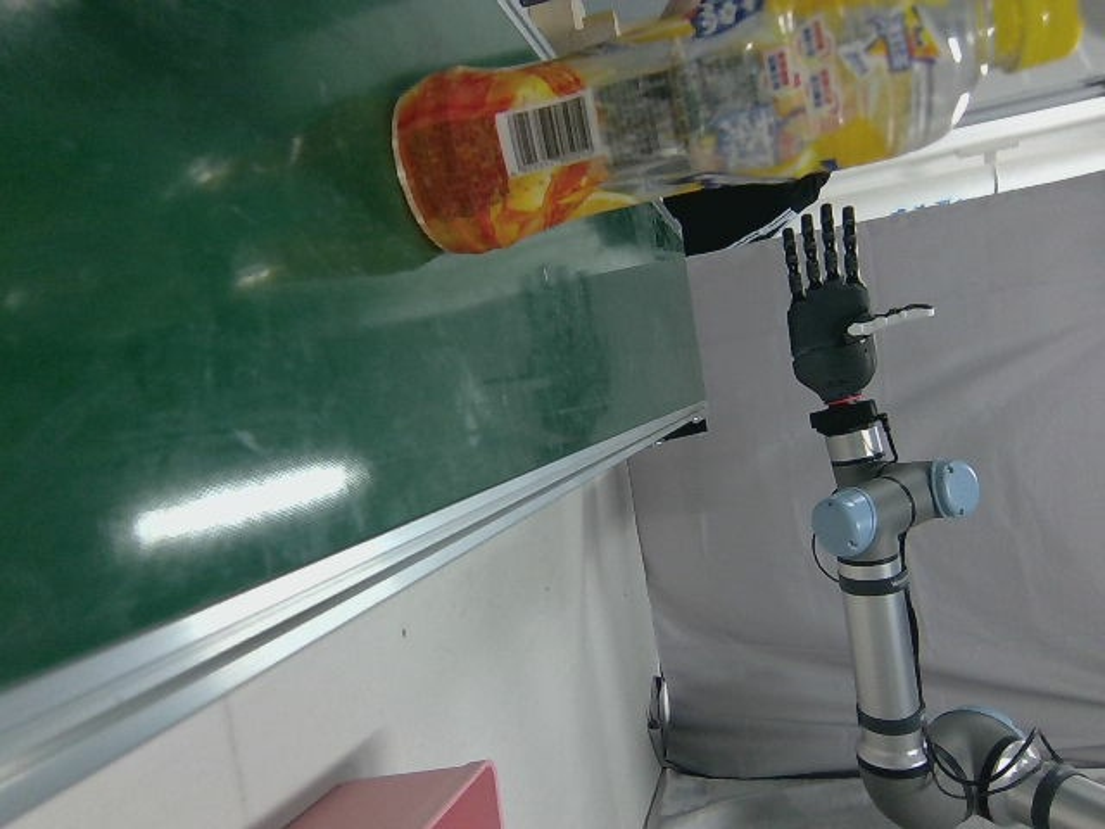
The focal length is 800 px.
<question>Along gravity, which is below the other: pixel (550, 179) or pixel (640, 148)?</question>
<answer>pixel (550, 179)</answer>
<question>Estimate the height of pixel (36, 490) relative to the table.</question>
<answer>0.0 cm</answer>
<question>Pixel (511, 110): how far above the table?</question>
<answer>3.9 cm</answer>
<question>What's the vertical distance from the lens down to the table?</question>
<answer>11.4 cm</answer>
